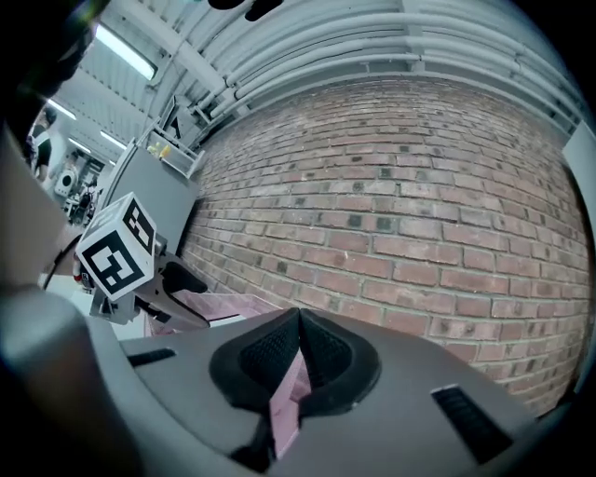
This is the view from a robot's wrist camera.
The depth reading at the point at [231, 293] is 50.7 centimetres.
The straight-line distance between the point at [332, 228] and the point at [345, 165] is 24.5 centimetres.
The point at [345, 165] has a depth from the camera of 45.4 centimetres.
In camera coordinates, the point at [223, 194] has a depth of 77.6 centimetres.
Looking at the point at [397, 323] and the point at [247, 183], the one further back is the point at [247, 183].
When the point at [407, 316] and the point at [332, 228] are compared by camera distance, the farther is the point at [332, 228].
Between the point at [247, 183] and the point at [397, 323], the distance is 81.7 centimetres.
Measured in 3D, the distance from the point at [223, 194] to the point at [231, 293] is 59.4 centimetres.
